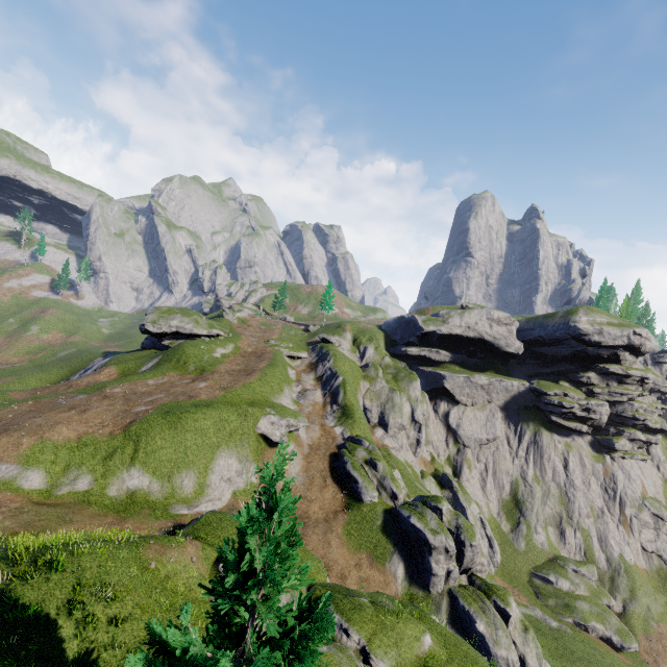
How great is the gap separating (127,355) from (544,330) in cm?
7368

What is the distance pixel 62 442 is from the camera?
2694 cm

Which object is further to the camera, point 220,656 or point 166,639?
point 166,639

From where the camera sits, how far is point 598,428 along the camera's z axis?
2399 inches

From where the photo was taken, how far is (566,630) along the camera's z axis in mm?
39969

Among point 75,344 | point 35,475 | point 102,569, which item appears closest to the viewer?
point 102,569

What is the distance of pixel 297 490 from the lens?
3269 cm

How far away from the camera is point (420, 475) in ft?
162

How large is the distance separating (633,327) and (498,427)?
1183 inches

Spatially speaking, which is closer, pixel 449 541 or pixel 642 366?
pixel 449 541

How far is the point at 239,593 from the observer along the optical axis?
20.0ft

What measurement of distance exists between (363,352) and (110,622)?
5400cm

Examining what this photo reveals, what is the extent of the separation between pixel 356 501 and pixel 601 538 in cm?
4732

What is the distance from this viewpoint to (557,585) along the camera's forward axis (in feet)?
150

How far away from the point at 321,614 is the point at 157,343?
192 feet

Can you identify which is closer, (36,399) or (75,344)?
(36,399)

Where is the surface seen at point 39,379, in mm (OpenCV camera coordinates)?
(-50486, 7953, 57188)

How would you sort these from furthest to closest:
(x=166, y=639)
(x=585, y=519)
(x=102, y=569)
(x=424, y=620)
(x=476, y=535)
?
(x=585, y=519) > (x=476, y=535) > (x=424, y=620) > (x=102, y=569) > (x=166, y=639)

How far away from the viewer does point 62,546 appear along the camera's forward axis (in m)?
16.0

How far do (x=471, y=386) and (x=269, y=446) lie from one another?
4274 cm

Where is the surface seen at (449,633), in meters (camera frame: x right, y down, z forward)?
(6.17, 15.92, 17.72)

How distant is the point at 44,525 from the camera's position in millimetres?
21031

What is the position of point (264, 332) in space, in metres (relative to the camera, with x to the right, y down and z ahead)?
(-13.46, -0.10, 64.75)
